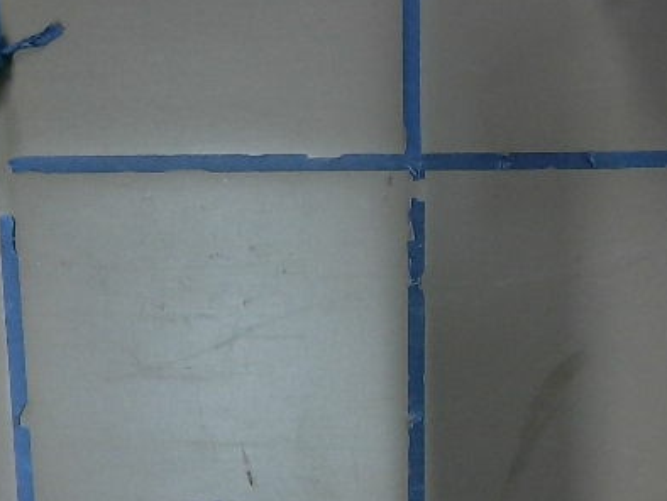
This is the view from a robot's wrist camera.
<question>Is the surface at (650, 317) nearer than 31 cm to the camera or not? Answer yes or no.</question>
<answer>no</answer>
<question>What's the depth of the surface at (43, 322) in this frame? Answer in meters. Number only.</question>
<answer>0.487</answer>
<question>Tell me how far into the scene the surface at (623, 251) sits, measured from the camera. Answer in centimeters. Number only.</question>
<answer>45.4</answer>
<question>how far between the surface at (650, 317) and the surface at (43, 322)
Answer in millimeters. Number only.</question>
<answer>365</answer>
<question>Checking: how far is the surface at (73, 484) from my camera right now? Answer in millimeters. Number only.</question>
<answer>502</answer>
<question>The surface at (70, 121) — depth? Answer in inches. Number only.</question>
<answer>18.4</answer>
